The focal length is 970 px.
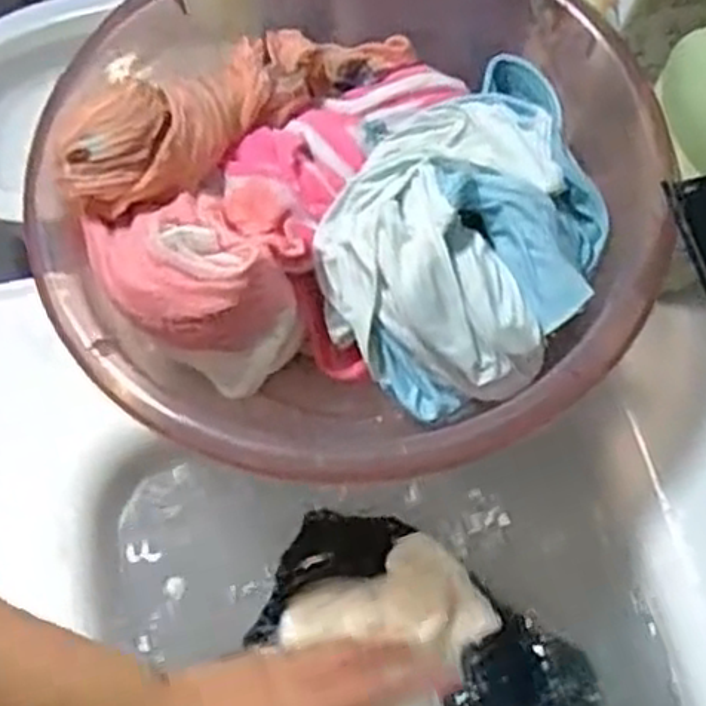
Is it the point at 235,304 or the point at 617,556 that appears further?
the point at 617,556

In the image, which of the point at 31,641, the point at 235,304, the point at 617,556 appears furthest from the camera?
the point at 617,556

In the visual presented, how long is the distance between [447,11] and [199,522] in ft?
1.196

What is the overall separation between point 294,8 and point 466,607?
1.275ft

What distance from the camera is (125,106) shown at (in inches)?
19.65

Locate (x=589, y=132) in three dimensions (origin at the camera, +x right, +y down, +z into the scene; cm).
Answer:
(16.7, -15.5, 68.8)

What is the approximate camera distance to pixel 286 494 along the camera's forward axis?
0.606m

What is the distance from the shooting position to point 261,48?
22.72 inches

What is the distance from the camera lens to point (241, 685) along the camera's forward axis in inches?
18.14

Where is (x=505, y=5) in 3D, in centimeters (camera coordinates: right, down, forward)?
(9.9, -22.7, 63.6)

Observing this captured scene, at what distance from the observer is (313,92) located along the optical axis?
1.988ft

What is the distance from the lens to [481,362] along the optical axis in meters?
0.502

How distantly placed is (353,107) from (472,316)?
183 mm

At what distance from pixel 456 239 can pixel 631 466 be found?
0.188m

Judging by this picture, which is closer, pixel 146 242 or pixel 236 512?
pixel 146 242

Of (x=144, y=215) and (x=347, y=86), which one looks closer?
(x=144, y=215)

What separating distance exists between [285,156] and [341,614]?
0.266m

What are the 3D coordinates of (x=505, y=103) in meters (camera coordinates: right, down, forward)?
(0.084, -0.138, 0.539)

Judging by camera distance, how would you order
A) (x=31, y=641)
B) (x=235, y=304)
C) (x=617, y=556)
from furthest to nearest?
(x=617, y=556) > (x=235, y=304) > (x=31, y=641)

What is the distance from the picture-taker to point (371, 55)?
624 mm

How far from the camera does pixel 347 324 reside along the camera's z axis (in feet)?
1.768

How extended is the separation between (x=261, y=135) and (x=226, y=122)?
0.021 metres

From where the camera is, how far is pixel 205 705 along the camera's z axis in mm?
456
